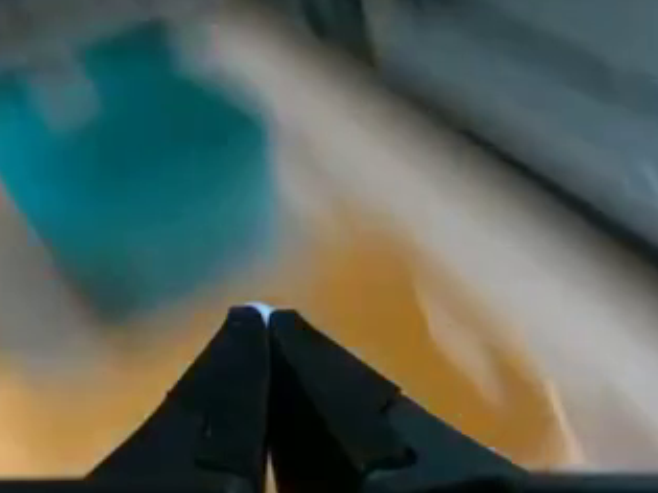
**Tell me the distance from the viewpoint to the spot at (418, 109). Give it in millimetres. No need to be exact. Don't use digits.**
five hundred eight millimetres

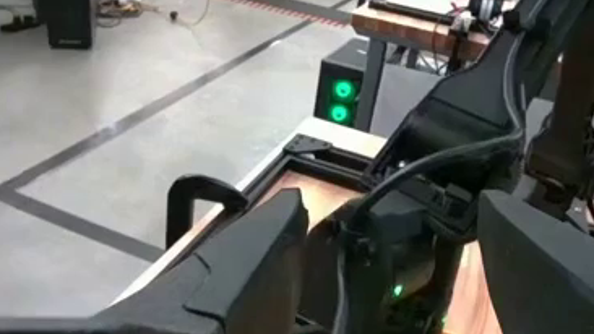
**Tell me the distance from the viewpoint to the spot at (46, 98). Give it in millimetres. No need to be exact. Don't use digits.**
two thousand eight hundred two millimetres

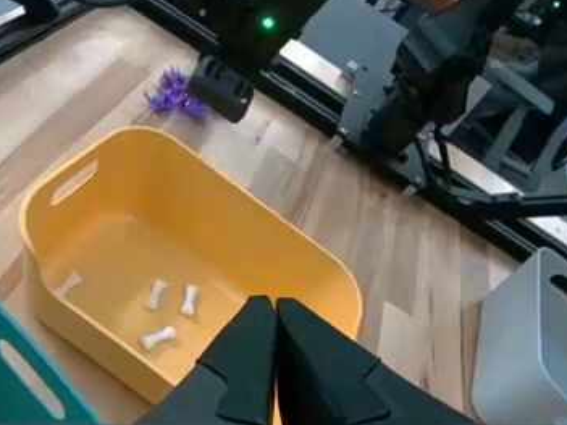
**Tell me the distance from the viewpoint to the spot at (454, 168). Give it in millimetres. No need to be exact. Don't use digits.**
seven hundred thirty-five millimetres

